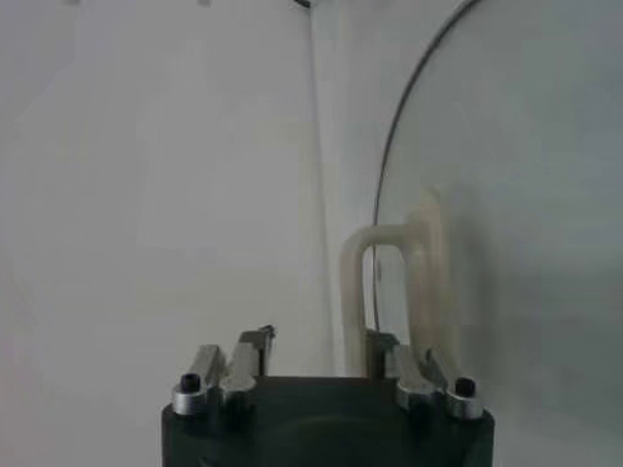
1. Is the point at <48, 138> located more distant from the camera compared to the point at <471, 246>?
Yes
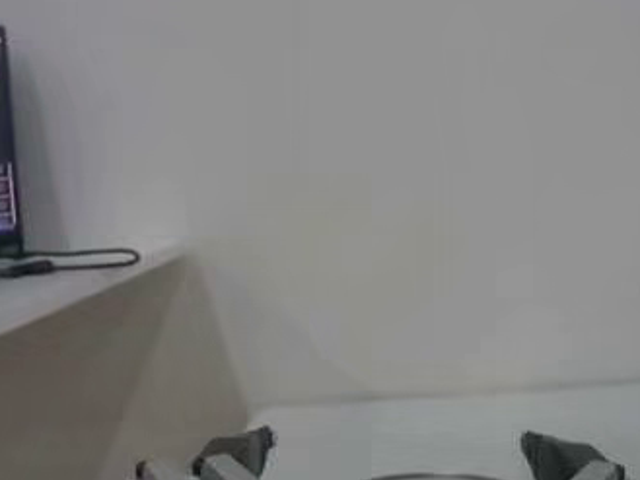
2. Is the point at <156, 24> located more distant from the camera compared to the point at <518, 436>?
Yes
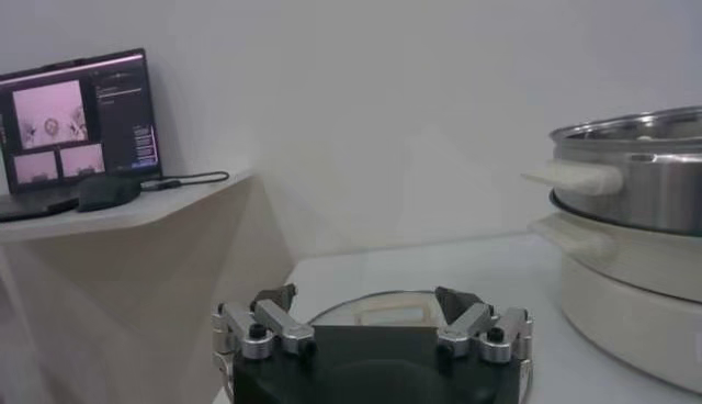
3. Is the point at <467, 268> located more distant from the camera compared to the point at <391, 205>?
No
